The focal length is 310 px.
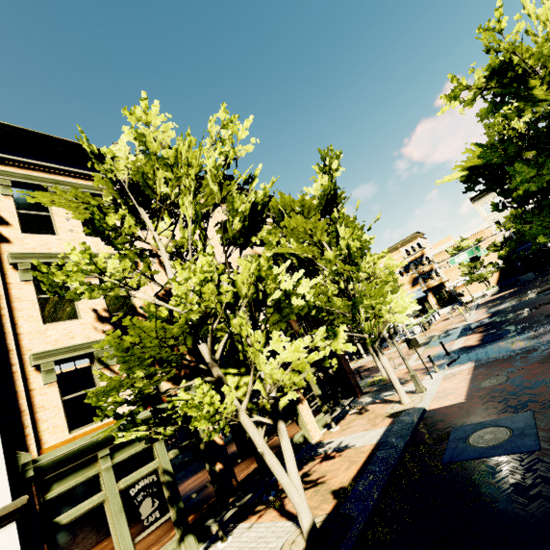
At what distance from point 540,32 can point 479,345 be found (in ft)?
46.9

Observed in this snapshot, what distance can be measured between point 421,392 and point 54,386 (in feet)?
43.8

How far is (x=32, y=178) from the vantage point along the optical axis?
389 inches

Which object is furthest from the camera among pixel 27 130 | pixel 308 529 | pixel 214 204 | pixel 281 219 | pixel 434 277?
pixel 434 277

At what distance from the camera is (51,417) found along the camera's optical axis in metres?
7.45

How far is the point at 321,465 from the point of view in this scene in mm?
10513

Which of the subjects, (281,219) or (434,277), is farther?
(434,277)

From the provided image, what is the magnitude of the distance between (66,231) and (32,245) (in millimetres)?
1228

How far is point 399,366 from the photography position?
2102 centimetres

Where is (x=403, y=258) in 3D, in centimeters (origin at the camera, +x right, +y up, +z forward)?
(2056, 275, 5034)

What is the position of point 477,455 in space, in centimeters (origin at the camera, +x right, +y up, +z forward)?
(474, -423, 742)

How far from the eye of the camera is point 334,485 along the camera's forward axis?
8772 mm

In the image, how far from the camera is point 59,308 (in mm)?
8882

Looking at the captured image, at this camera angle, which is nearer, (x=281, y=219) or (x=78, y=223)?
(x=78, y=223)

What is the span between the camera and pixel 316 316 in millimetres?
13504

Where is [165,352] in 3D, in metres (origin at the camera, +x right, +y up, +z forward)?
(-2.10, -1.48, 5.81)

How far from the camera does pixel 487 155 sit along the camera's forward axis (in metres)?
10.7

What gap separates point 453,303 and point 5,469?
51801mm

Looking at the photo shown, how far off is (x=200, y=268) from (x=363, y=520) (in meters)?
6.29

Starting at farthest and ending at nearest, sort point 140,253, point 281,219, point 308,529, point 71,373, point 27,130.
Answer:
1. point 71,373
2. point 281,219
3. point 27,130
4. point 140,253
5. point 308,529

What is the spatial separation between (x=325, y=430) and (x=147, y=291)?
10.0 m

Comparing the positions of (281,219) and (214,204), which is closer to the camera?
(214,204)

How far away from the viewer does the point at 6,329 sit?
744 centimetres
